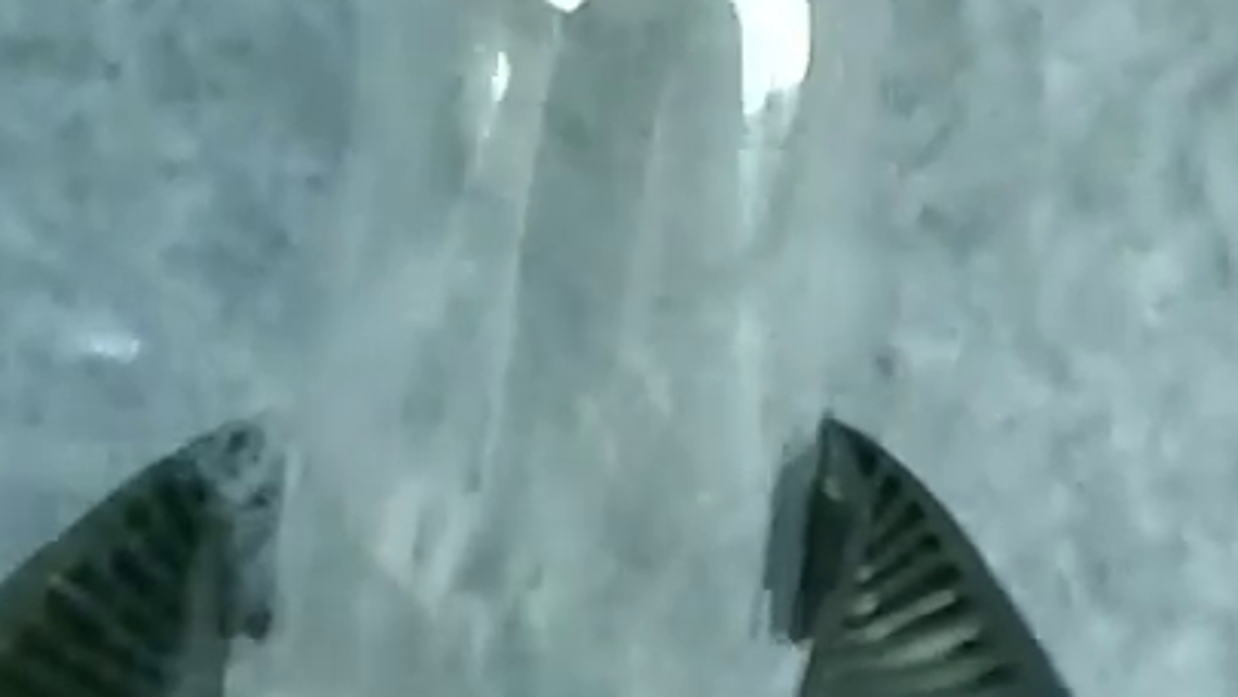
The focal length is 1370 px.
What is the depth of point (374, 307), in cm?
12.5
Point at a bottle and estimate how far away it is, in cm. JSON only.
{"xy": [594, 328], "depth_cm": 12.4}
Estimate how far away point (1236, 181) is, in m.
0.147
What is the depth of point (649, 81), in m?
0.124
